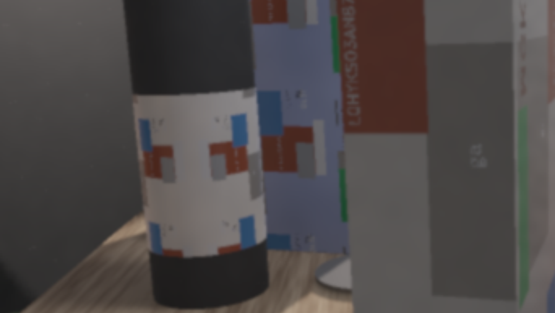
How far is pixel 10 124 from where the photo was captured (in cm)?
283.7

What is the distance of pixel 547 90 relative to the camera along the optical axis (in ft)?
0.984

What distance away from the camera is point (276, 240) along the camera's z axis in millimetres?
716

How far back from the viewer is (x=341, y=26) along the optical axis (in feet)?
0.812

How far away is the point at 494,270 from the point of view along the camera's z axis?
0.782 ft

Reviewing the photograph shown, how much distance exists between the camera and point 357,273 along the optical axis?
26.0 centimetres

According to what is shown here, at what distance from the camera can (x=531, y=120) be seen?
0.854 ft
